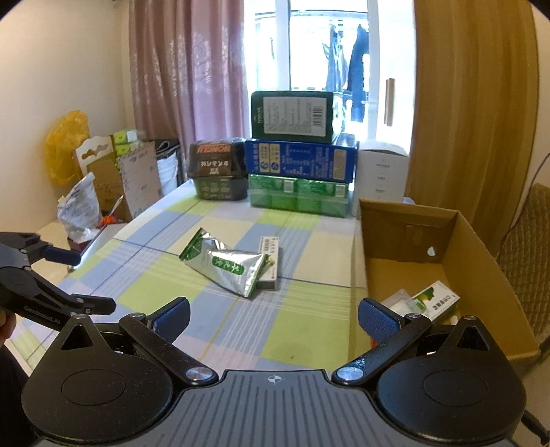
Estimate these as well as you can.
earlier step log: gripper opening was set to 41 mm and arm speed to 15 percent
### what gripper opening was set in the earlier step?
the gripper opening was set to 41 mm.

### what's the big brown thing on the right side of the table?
an open cardboard box

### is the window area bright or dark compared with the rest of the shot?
very bright, nearly washed out

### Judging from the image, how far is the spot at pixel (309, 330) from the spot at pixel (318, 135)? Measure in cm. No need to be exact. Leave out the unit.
43

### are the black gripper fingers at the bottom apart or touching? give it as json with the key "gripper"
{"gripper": "apart"}

